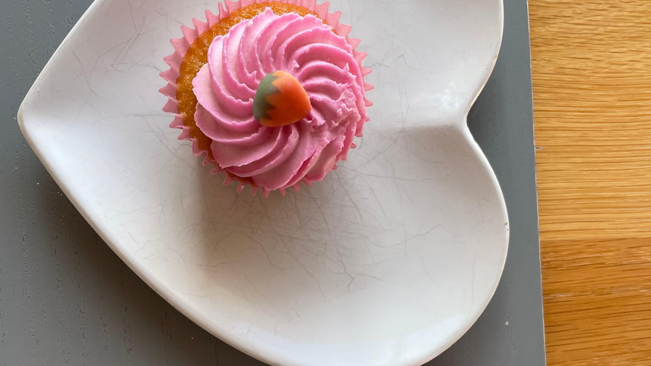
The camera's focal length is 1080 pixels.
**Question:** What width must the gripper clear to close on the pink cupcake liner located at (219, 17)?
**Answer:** 7 cm

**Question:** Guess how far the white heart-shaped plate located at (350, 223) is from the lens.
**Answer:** 39 cm

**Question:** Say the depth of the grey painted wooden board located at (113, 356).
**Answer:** 39 cm

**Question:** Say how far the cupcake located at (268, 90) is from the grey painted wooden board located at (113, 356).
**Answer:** 11 cm

